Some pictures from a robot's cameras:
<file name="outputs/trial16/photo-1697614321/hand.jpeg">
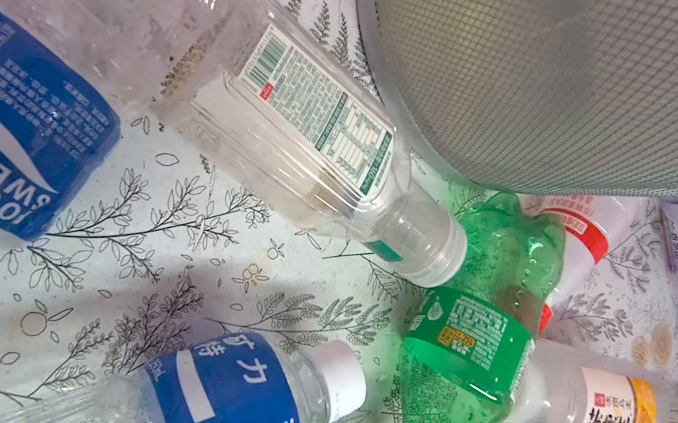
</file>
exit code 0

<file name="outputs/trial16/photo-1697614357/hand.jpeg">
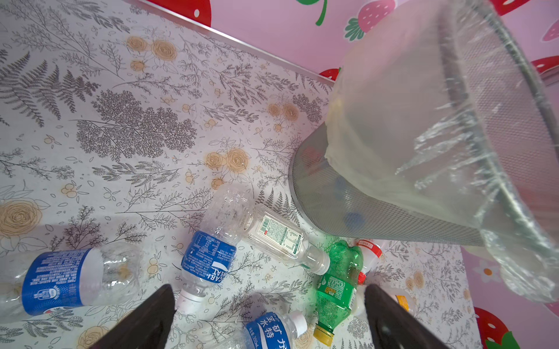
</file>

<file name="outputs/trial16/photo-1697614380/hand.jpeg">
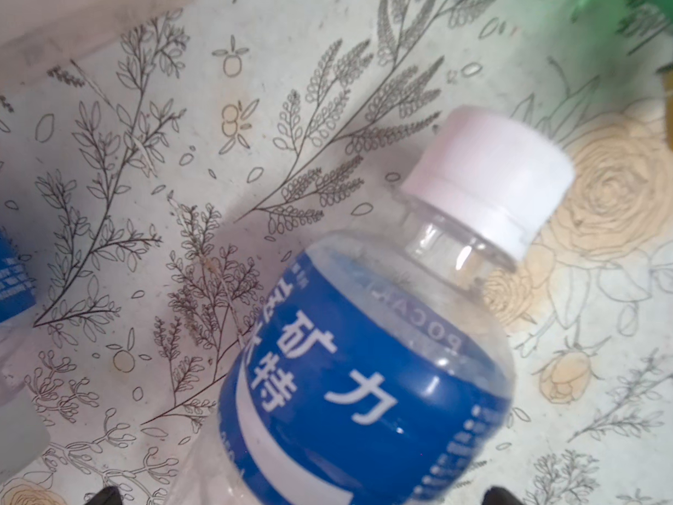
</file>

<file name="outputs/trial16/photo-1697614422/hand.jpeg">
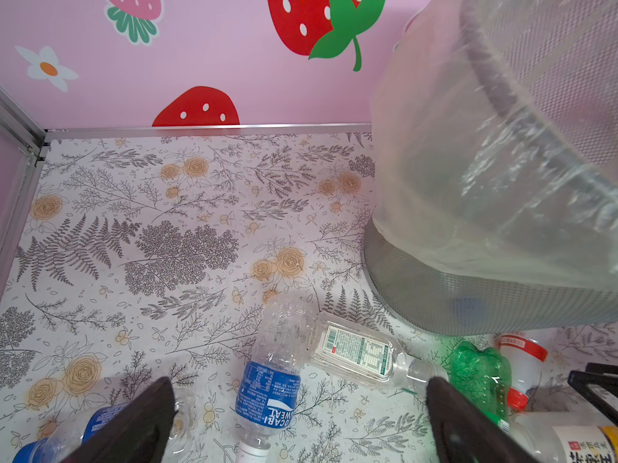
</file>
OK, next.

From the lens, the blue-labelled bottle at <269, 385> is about 10in away.
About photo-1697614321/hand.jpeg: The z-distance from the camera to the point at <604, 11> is 7in.
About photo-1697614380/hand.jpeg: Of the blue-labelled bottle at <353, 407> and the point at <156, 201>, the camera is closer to the blue-labelled bottle at <353, 407>.
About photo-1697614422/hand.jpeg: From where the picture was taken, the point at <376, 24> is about 16in away.
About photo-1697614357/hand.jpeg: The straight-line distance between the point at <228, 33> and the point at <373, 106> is 16in.
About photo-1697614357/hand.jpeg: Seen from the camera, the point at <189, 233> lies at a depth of 12in.
